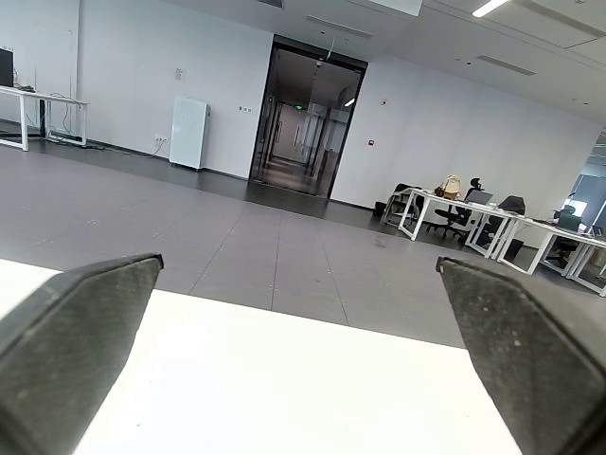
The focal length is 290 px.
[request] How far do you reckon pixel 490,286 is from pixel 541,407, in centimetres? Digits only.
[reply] 3
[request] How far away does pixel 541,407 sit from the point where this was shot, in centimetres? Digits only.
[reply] 6
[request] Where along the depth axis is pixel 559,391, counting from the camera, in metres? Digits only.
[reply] 0.05
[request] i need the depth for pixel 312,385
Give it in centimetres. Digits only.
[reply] 30
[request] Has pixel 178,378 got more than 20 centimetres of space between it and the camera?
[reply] yes
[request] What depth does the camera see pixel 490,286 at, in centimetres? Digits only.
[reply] 7
